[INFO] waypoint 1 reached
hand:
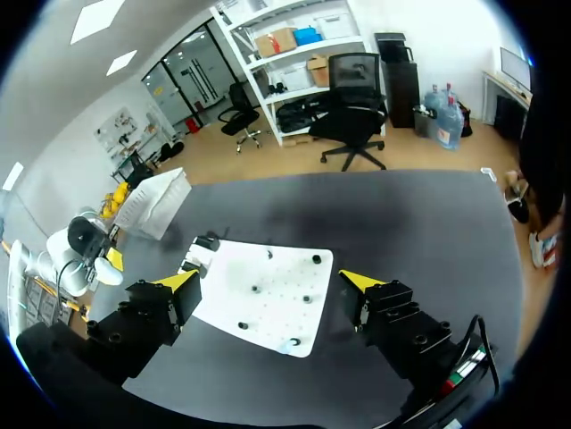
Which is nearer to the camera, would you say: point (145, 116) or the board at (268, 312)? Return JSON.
{"estimate": "board at (268, 312)"}
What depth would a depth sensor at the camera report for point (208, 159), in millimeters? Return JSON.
{"estimate_mm": 2655}
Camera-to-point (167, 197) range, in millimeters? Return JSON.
{"estimate_mm": 499}
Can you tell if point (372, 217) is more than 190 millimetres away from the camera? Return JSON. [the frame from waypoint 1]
{"estimate": true}
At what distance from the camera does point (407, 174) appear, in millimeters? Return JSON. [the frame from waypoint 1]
{"estimate_mm": 302}
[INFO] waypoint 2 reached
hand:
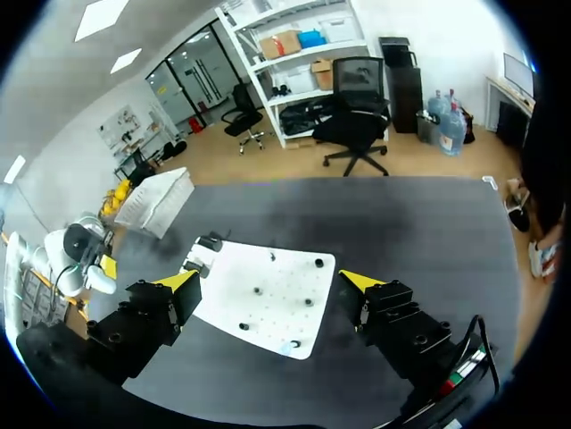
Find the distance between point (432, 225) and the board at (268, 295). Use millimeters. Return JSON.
{"estimate_mm": 289}
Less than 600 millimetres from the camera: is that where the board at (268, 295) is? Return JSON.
{"estimate": true}
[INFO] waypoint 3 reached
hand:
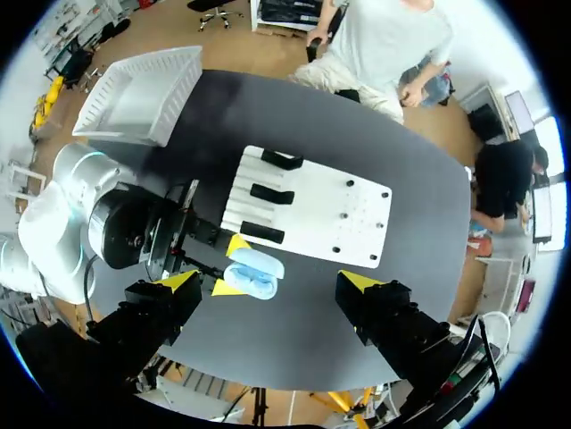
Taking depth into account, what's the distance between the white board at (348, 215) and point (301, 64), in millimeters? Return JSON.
{"estimate_mm": 1482}
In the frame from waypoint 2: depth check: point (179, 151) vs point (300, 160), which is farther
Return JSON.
{"estimate": "point (179, 151)"}
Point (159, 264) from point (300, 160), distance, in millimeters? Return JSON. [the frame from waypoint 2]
{"estimate_mm": 1641}
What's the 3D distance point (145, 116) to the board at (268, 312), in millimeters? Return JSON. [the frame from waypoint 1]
{"estimate_mm": 5419}
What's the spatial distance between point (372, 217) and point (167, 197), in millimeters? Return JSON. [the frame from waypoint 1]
{"estimate_mm": 527}
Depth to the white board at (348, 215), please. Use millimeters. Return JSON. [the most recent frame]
{"estimate_mm": 318}
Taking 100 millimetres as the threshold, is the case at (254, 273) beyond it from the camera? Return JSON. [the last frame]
{"estimate": true}
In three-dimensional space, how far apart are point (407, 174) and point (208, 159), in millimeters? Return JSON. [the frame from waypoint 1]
{"estimate_mm": 2743}
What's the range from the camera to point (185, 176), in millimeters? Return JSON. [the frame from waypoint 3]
{"estimate_mm": 322}
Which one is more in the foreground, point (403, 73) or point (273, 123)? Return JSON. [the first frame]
{"estimate": "point (403, 73)"}
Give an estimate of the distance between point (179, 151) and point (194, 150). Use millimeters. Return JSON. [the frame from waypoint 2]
{"estimate_mm": 766}
